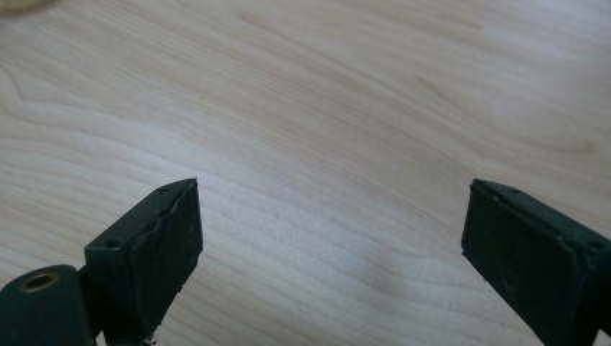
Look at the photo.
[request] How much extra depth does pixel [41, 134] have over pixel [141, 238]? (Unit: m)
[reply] about 0.093 m
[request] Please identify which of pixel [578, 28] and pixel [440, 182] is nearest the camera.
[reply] pixel [440, 182]
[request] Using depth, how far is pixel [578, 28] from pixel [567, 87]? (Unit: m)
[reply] about 0.053 m
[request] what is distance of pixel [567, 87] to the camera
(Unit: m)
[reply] about 0.182 m
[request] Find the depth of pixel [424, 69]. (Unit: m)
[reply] about 0.182 m
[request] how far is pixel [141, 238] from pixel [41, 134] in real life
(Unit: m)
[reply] about 0.141 m
